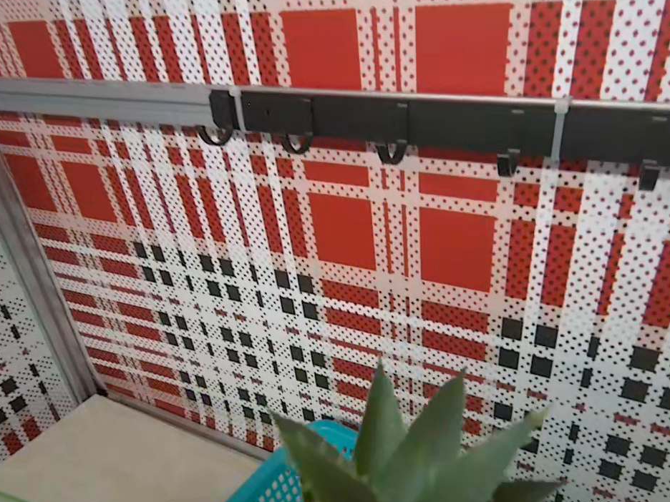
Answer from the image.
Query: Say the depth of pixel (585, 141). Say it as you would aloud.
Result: thirty centimetres
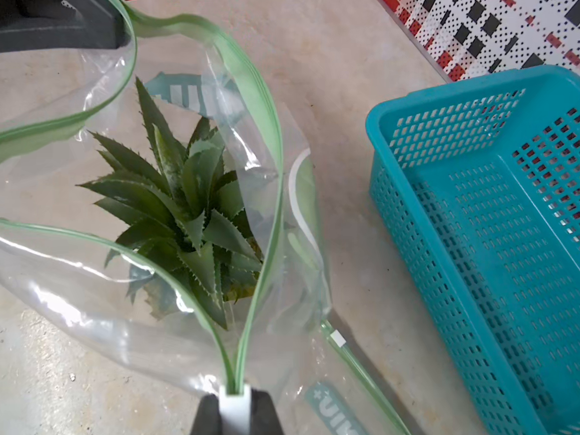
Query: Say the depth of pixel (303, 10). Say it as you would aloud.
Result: sixty-one centimetres
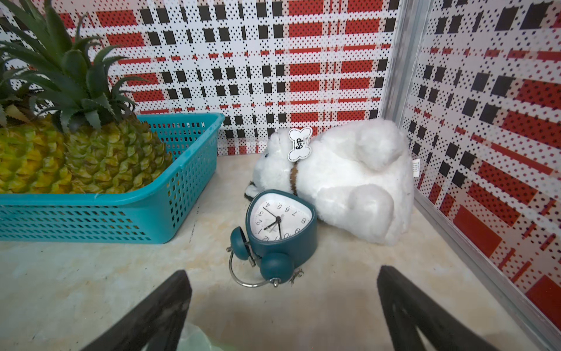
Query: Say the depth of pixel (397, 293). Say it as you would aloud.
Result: eight centimetres
